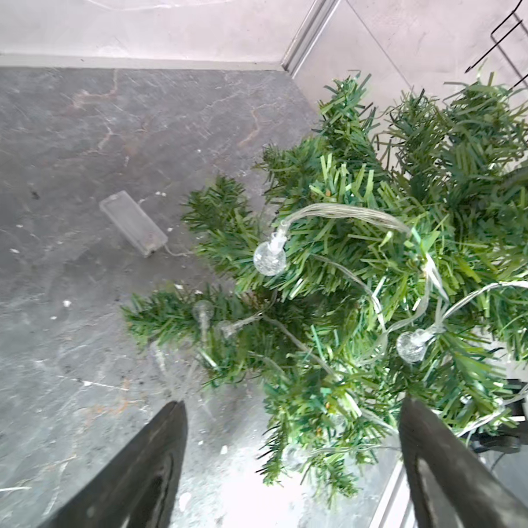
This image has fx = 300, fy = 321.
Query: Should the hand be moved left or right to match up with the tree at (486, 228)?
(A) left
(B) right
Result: B
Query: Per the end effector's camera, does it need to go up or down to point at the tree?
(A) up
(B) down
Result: A
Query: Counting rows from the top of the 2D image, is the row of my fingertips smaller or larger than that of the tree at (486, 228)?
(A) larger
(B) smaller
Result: A
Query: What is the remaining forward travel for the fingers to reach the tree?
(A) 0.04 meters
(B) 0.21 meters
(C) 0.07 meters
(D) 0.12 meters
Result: C
